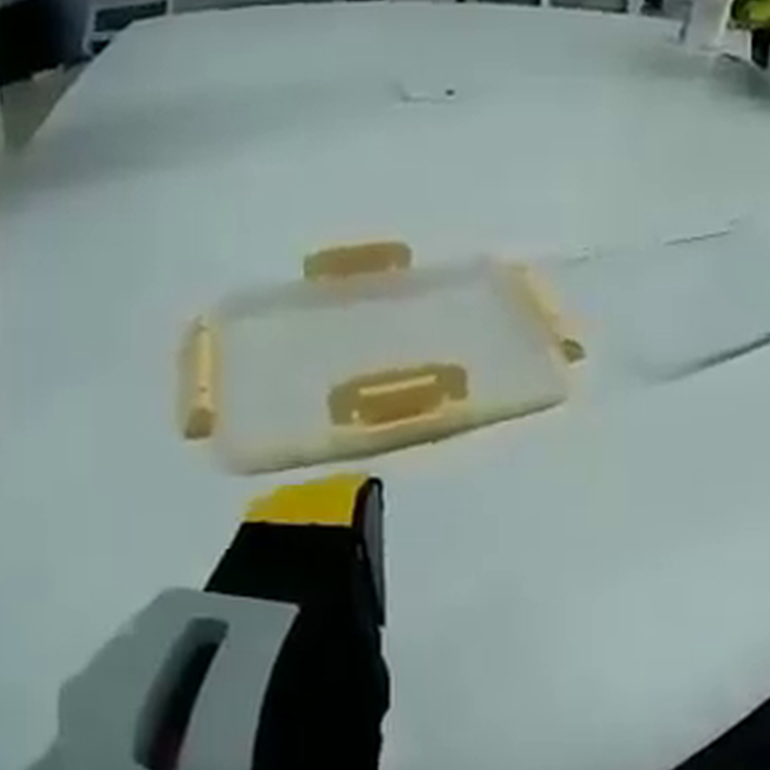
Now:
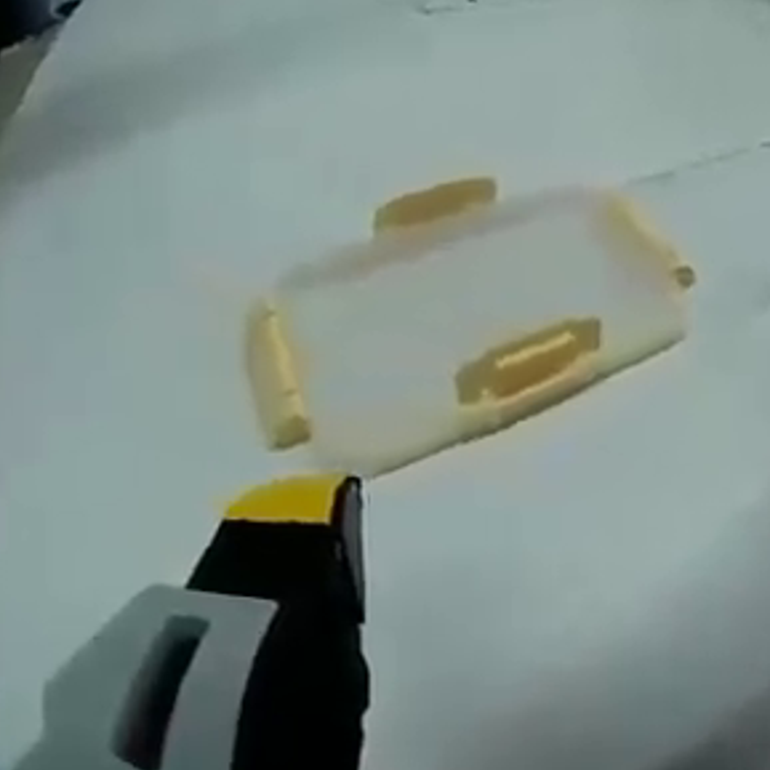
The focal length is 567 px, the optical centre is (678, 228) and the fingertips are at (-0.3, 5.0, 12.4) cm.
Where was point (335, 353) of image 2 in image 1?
[250, 367]
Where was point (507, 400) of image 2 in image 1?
[377, 428]
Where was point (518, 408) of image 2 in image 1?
[388, 438]
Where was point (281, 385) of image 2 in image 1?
[197, 384]
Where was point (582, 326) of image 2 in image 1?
[446, 371]
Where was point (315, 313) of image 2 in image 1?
[244, 335]
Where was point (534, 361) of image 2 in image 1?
[397, 395]
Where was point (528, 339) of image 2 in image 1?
[393, 375]
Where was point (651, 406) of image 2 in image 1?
[512, 456]
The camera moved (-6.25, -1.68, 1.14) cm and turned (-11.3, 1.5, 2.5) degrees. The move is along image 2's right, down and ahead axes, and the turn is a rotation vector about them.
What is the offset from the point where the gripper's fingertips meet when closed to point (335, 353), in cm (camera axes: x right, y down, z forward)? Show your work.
Match in image 1: (250, 367)
Lens distortion: too large to triangulate
Depth ≈ 20.1 cm
Right of the camera ≈ -14.3 cm
Down from the camera ≈ 5.2 cm
From the fingertips = (right, down, depth) - fingertips = (-14.3, 5.2, 20.1) - (-0.3, 5.0, 12.4) = (-14.0, 0.2, 7.7) cm
Would closing now pinch that exact spot? no
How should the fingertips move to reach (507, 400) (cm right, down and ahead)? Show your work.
Match in image 1: (377, 428)
Lens distortion: too large to triangulate
Depth ≈ 19.3 cm
Right of the camera ≈ -6.2 cm
Down from the camera ≈ 6.3 cm
From the fingertips = (right, down, depth) - fingertips = (-6.2, 6.3, 19.3) - (-0.3, 5.0, 12.4) = (-5.9, 1.3, 6.9) cm
Would closing now pinch that exact spot? no
